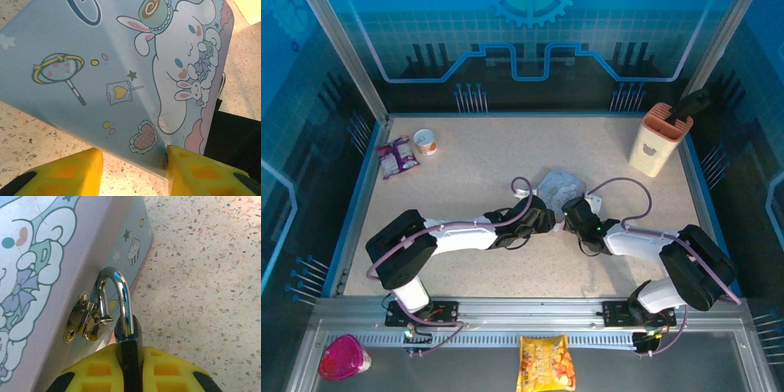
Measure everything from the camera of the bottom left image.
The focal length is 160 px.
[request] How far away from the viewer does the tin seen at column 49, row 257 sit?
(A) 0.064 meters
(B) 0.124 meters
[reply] A
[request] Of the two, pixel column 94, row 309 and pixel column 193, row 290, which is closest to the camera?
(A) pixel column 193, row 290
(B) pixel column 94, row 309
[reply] B
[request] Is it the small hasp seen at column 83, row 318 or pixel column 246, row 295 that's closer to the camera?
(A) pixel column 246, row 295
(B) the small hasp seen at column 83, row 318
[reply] B
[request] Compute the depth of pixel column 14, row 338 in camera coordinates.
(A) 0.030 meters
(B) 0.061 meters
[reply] B
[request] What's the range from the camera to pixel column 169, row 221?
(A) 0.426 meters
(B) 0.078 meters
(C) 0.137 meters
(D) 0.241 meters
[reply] C
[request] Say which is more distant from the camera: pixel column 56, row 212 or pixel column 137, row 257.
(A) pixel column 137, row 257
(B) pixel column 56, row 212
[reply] A
